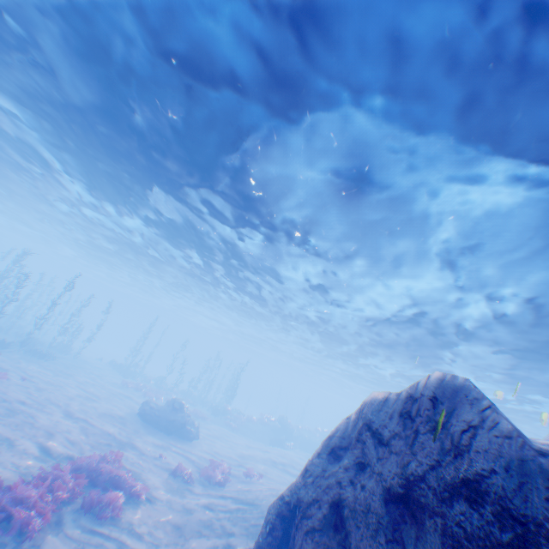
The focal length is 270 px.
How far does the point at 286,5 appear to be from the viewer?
19.5 ft

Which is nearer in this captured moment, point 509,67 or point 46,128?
point 509,67

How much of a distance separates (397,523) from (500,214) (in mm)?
8553

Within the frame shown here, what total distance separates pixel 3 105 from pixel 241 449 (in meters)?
28.8

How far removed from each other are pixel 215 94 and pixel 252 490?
17754 millimetres

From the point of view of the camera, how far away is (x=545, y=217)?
7750 millimetres

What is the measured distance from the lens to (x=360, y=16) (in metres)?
5.61

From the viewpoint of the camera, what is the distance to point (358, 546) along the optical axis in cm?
394

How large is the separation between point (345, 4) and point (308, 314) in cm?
2099

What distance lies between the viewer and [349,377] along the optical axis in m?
44.8

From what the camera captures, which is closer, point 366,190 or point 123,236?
point 366,190

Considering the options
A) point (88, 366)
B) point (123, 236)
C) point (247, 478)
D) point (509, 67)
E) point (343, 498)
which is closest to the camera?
point (343, 498)

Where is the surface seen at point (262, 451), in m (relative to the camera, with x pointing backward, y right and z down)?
(-24.97, -1.13, 16.11)

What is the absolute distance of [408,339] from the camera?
19953mm

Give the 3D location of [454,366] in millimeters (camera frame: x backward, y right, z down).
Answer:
(-21109, 13820, 7091)

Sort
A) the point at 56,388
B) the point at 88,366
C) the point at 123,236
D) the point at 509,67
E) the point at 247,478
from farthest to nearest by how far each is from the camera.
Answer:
the point at 88,366 → the point at 123,236 → the point at 56,388 → the point at 247,478 → the point at 509,67

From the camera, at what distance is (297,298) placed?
21.9m

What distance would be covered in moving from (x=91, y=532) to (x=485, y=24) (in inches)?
612

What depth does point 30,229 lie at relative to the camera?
147 feet

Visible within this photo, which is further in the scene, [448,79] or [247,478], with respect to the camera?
[247,478]

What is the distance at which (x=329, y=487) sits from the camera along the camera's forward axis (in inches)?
211

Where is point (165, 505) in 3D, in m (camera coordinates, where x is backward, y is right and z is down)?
(-11.01, -4.35, 9.27)

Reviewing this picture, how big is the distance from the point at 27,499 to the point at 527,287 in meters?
17.8
